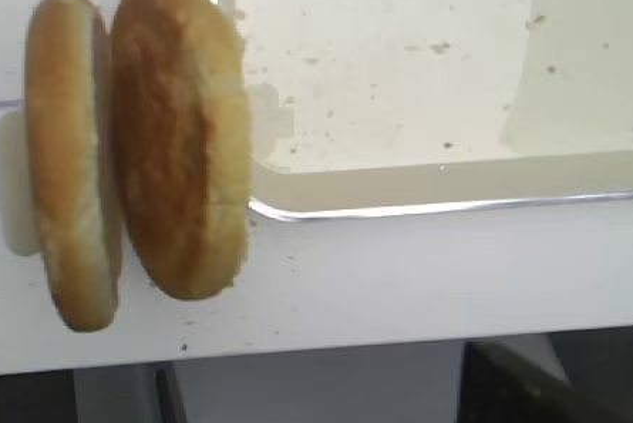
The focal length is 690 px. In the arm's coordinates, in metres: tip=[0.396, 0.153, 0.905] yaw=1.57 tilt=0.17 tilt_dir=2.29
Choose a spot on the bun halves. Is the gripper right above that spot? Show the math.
Bun halves: at (144, 153)
Going straight down, the gripper lands at: (196, 283)
Offset right in the image ≈ -0.011 m
Offset up in the image ≈ 0.029 m
Image right, in the arm's axes = (cos(yaw), sin(yaw)) = (cos(1.57), sin(1.57)) = (0.001, 1.000)
Image up, in the arm's axes = (-sin(yaw), cos(yaw)) = (-1.000, 0.001)
Move = offset right × image right + offset up × image up = -0.011 × (0.001, 1.000) + 0.029 × (-1.000, 0.001) = (-0.029, -0.011) m
Goal = tip + move = (0.396, 0.153) + (-0.029, -0.011) = (0.367, 0.142) m
Length of the move = √((-0.029)² + (-0.011)²) = 0.031 m
Lined up (within 0.02 m)? 0.031 ≥ 0.02, so no
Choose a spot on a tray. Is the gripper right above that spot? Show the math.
Tray: at (407, 188)
Going straight down, the gripper lands at: (196, 283)
Offset right in the image ≈ 0.078 m
Offset up in the image ≈ 0.011 m
Image right, in the arm's axes = (cos(yaw), sin(yaw)) = (cos(1.57), sin(1.57)) = (0.001, 1.000)
Image up, in the arm's axes = (-sin(yaw), cos(yaw)) = (-1.000, 0.001)
Move = offset right × image right + offset up × image up = 0.078 × (0.001, 1.000) + 0.011 × (-1.000, 0.001) = (-0.011, 0.078) m
Goal = tip + move = (0.396, 0.153) + (-0.011, 0.078) = (0.385, 0.231) m
Length of the move = √((-0.011)² + 0.078²) = 0.079 m
Lined up (within 0.02 m)? 0.079 ≥ 0.02, so no
